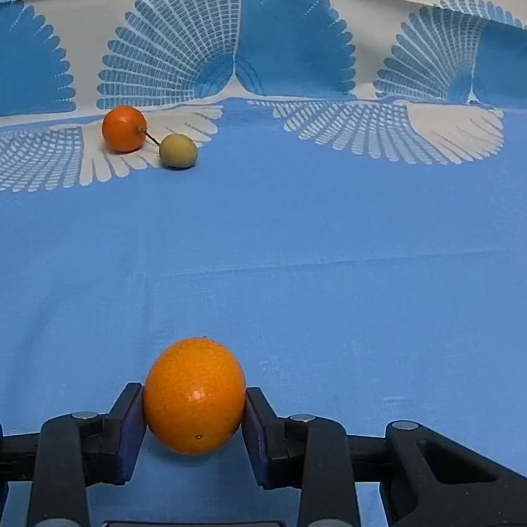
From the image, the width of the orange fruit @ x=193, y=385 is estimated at 29 millimetres.
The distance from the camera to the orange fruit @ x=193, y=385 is 125 millimetres.
